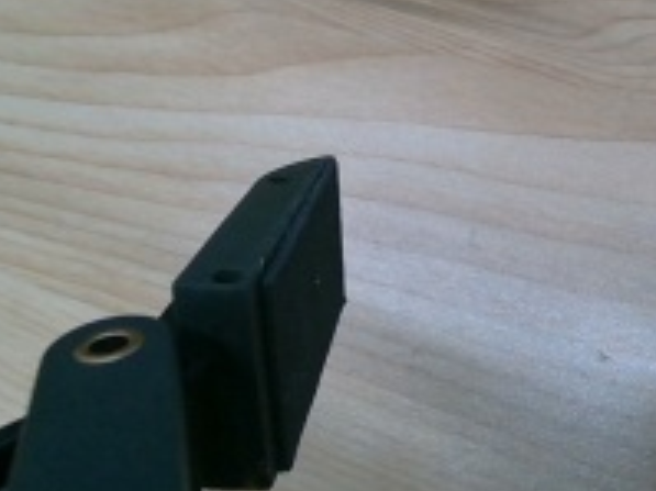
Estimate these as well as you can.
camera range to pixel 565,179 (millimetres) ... 142
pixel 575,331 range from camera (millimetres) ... 125
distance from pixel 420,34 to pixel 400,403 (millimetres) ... 93
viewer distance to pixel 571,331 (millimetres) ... 125
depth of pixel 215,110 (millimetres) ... 175
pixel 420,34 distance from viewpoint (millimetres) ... 174
